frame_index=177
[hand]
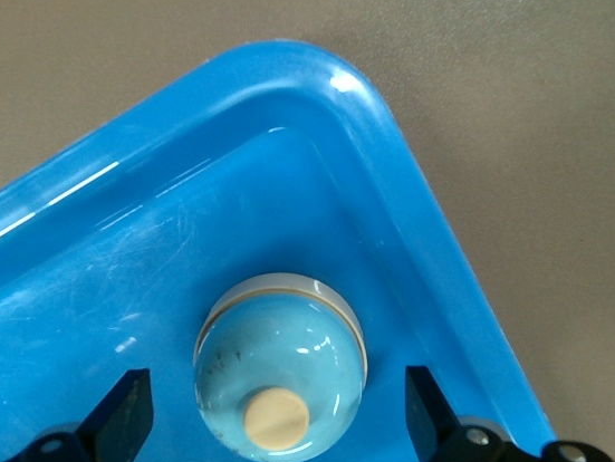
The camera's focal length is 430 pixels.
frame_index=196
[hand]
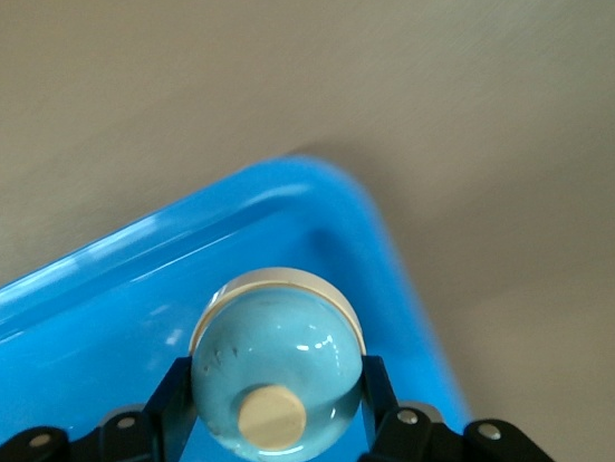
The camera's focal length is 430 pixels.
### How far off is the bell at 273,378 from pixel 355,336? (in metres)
About 0.034m.

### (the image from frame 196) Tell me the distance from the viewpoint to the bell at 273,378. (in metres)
About 0.126m.

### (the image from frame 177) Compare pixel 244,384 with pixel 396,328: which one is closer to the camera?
Pixel 244,384.

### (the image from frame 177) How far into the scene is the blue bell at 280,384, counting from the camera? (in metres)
About 0.131m.

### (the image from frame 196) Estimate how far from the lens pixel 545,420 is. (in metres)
About 0.222m.

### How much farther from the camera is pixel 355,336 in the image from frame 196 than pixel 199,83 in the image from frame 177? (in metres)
0.030m.

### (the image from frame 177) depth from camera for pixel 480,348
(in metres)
About 0.137m.

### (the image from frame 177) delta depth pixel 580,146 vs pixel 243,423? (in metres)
About 0.023m.

